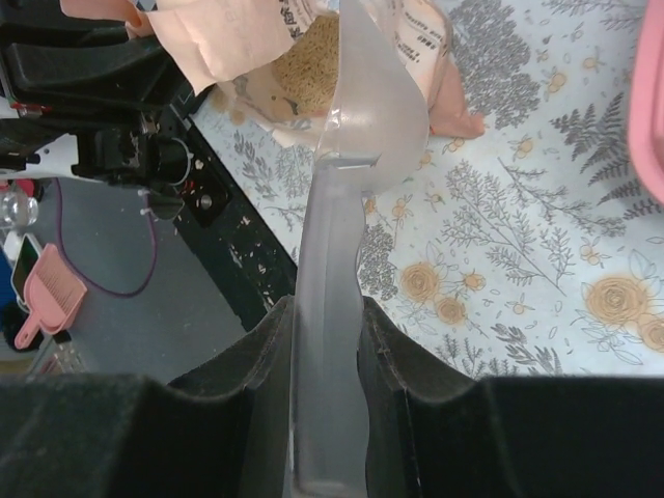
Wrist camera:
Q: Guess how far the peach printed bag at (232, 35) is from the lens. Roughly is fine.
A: 23 centimetres.
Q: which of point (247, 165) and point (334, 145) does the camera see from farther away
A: Point (247, 165).
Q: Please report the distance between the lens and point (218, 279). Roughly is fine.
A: 57 centimetres.
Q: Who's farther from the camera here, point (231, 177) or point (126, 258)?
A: Point (126, 258).
